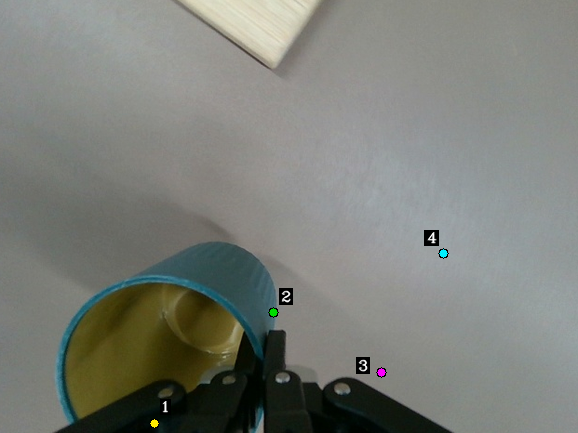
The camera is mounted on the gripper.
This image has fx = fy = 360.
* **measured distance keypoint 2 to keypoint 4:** 151 millimetres.
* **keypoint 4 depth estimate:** 278 millimetres.
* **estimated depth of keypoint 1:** 101 millimetres.
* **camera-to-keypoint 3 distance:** 292 millimetres.
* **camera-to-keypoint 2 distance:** 203 millimetres.
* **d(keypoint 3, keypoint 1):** 232 millimetres.
